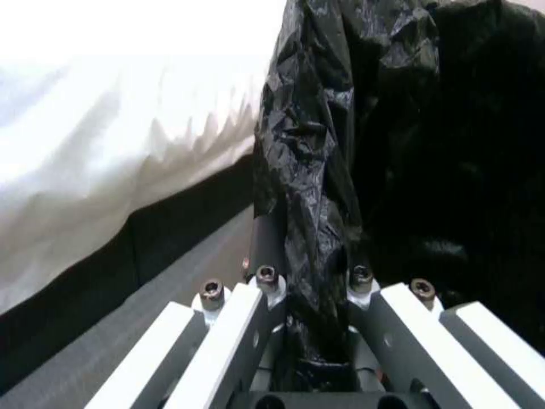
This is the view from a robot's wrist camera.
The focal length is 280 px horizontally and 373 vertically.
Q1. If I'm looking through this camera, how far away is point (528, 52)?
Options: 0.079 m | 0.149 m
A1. 0.149 m

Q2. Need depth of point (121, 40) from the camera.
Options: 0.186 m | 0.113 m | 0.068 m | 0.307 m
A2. 0.307 m

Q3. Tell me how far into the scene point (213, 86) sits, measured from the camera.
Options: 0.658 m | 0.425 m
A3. 0.425 m

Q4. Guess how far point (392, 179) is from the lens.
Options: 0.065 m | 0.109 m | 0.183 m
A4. 0.183 m

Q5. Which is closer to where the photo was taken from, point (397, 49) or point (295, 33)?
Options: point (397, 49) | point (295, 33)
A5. point (295, 33)

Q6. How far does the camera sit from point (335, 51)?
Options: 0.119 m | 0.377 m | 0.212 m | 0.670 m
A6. 0.119 m

